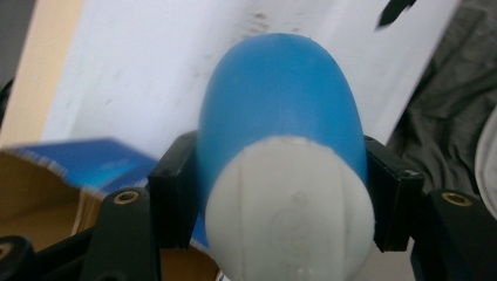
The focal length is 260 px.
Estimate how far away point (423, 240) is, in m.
0.069
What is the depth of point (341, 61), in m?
0.360
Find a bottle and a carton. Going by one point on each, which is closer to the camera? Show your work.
Bottle: pixel (281, 110), depth ~ 7.2 cm
Carton: pixel (75, 163), depth ~ 27.3 cm
Comparison: 7.2 < 27.3
Closer: bottle
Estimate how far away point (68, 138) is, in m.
0.415
